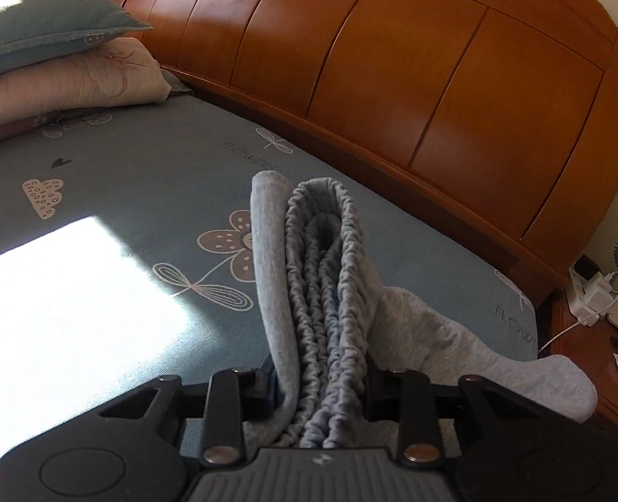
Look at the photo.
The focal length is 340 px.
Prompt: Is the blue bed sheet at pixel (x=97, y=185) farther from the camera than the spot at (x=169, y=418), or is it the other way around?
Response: The blue bed sheet at pixel (x=97, y=185).

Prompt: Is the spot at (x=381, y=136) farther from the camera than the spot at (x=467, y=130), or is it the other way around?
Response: The spot at (x=381, y=136).

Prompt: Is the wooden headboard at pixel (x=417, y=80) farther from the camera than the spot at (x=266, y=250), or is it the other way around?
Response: The wooden headboard at pixel (x=417, y=80).

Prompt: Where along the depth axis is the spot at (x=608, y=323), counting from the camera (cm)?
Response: 54.6 cm.

